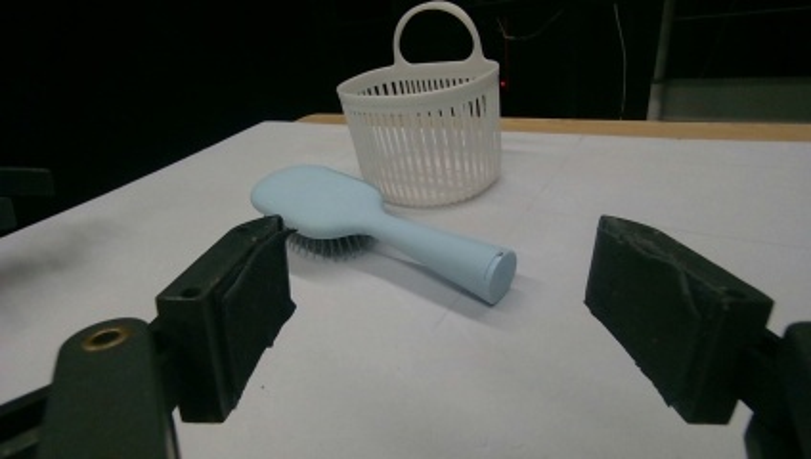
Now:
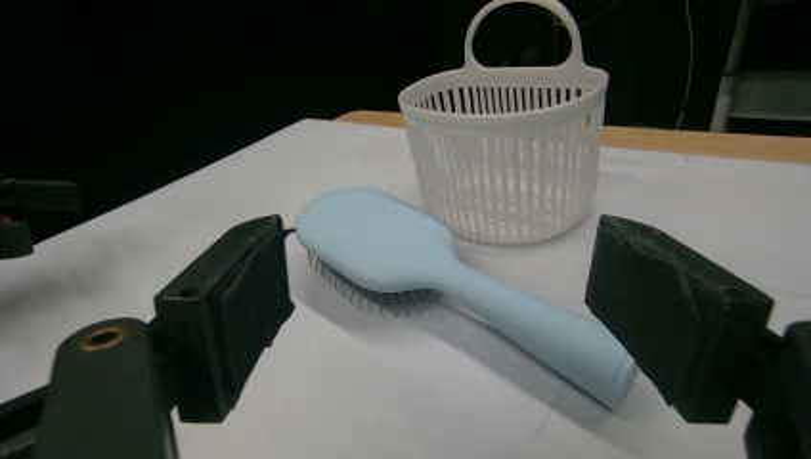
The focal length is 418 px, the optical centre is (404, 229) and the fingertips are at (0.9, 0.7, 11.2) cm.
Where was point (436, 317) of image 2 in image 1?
[368, 260]
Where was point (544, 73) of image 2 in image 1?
[454, 67]
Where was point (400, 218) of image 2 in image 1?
[339, 184]
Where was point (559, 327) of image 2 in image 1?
[453, 248]
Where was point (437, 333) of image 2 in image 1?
[366, 270]
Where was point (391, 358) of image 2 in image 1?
[329, 290]
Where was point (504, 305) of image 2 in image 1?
[414, 237]
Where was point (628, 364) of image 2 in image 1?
[497, 262]
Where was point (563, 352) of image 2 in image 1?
[454, 263]
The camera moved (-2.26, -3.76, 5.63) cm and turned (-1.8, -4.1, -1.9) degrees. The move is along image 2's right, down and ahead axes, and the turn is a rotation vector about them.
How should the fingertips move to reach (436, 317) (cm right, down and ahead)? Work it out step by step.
Same point in image 1: (368, 260)
Lens distortion: small
With the camera's turn undone = (368, 260) rotated by (1.8, 4.1, 1.9) degrees = (397, 246)
Shift in y = 246 − 317 = -71 px
Pixels from centre = 246 − 229 = 17 px
Depth = (focal length × move down − pixels from centre × move ahead) / shift = (418 × (-3.76) − 17 × 5.63) / (-71) = (-1571.68 − 95.71) / (-71) = -1667.39 / (-71) = 23.5 cm
Right of the camera = (x − centre x) × depth / focal length = (436 − 404) × 23.5 / 418 = 1.8 cm
Down from the camera = (y − centre y) × depth / focal length = (317 − 229) × 23.5 / 418 = 4.9 cm
Offset = (right, down, depth) − fingertips = (1.8, 4.9, 23.5) − (0.9, 0.7, 11.2) = (0.9, 4.2, 12.3) cm
Between the fingers? no
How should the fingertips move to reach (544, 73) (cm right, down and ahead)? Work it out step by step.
Same point in image 1: (454, 67)
Lens distortion: small
With the camera's turn undone = (454, 67) rotated by (1.8, 4.1, 1.9) degrees = (491, 52)
Shift in x = 491 − 544 = -53 px
Pixels from centre = 491 − 404 = 87 px
Depth = (focal length × move right − pixels from centre × move ahead) / shift = (418 × (-2.26) − 87 × 5.63) / (-53) = (-944.68 − 489.81) / (-53) = -1434.49 / (-53) = 27.1 cm
Right of the camera = (x − centre x) × depth / focal length = (544 − 404) × 27.1 / 418 = 9.1 cm
Down from the camera = (y − centre y) × depth / focal length = (73 − 229) × 27.1 / 418 = -10.1 cm
Offset = (right, down, depth) − fingertips = (9.1, -10.1, 27.1) − (0.9, 0.7, 11.2) = (8.2, -10.8, 15.9) cm
Between the fingers? no
